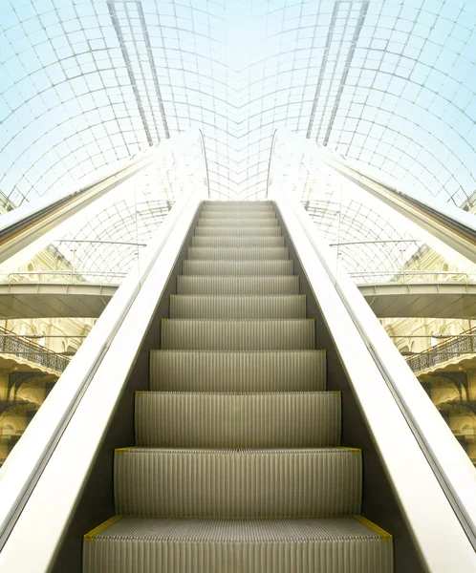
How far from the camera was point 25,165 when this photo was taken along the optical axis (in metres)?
39.0

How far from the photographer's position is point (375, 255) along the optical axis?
38.4 m

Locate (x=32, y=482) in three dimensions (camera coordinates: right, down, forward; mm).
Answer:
(-789, 756, 2062)

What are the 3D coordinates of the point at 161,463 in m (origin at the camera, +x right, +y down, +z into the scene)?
(-0.42, 0.98, 2.95)

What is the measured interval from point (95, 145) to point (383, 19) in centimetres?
2381

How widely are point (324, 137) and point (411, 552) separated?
45.3 m

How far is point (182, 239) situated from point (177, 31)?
34.6m

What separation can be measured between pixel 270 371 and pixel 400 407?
1.58 metres

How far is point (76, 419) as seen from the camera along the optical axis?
2.43m

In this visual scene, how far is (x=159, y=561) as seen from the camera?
2.39 m

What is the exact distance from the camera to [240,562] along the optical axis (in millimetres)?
2383

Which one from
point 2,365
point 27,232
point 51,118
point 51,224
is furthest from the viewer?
point 51,118

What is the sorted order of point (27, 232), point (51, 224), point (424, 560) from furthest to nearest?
point (51, 224) > point (27, 232) > point (424, 560)

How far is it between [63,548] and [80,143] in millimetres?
43981

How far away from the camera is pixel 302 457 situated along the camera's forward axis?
9.70 feet

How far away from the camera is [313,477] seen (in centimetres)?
292

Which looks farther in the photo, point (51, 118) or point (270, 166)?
point (51, 118)

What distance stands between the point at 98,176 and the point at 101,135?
40712mm

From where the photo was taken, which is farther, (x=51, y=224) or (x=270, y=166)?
(x=270, y=166)

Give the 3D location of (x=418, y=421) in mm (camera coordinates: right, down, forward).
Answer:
(797, 598, 2371)

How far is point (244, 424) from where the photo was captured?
11.2ft

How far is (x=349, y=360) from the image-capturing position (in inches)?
117

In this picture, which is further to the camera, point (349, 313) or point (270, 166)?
point (270, 166)
